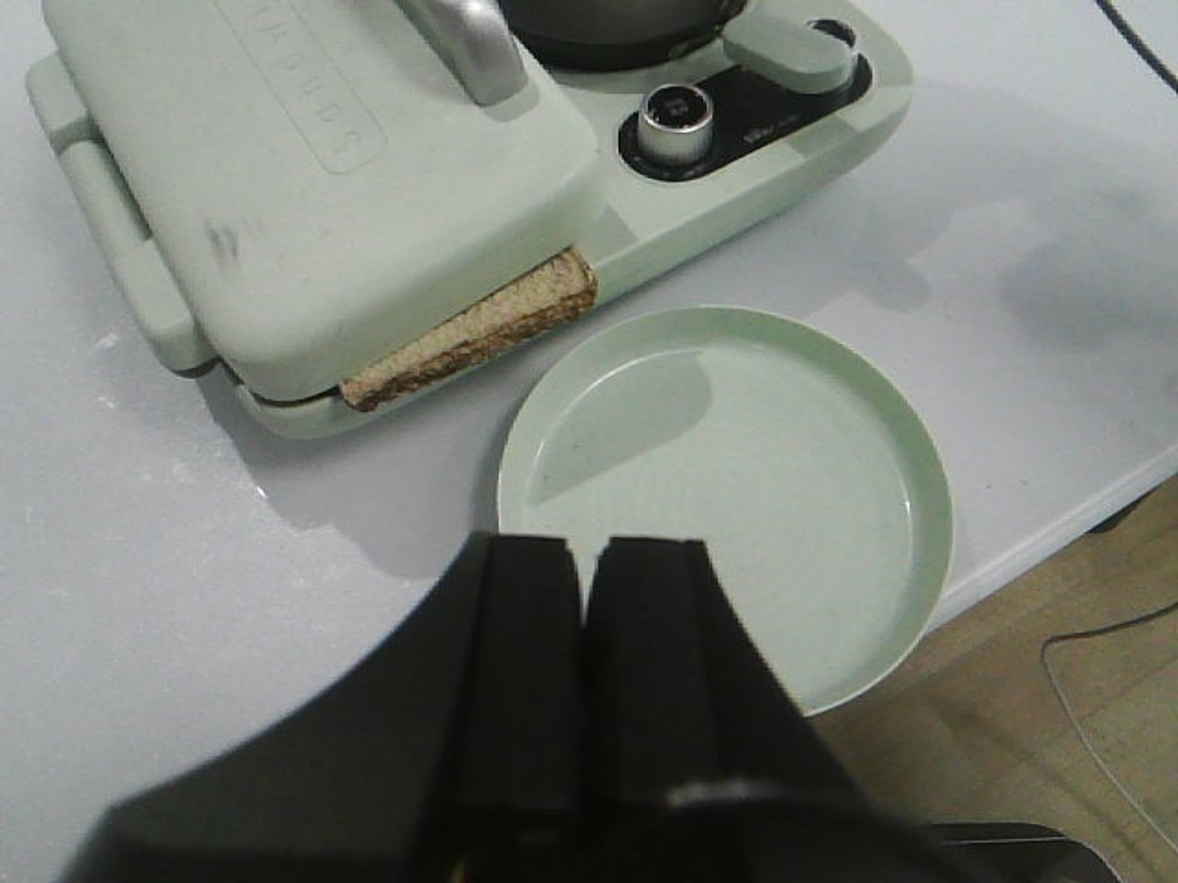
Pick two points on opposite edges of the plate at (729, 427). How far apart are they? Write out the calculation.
Actual size ≈ 18.1 cm
Opposite edges: (551, 371), (938, 595)
Apparent size = sqrt((938 - 551)^2 + (595 - 371)^2) = 447 px
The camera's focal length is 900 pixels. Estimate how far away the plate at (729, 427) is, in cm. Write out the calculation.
Distance = focal length * actual size / apparent size = 900 * 18.1 / 447 = 36.4 cm
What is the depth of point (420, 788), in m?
0.064
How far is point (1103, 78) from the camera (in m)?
0.514
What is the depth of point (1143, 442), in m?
0.402
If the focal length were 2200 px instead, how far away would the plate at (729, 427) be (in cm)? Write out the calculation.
Distance = focal length * actual size / apparent size = 2200 * 18.1 / 447 = 89.1 cm
